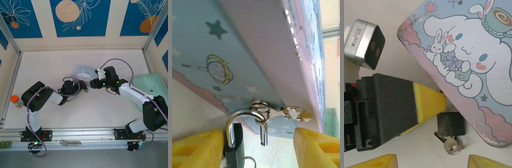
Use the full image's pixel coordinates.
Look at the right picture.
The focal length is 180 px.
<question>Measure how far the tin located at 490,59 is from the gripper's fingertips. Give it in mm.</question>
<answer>100 millimetres.</answer>
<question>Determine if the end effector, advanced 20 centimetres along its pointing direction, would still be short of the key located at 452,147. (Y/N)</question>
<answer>N.</answer>
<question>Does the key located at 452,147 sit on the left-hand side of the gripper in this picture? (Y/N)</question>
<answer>N.</answer>
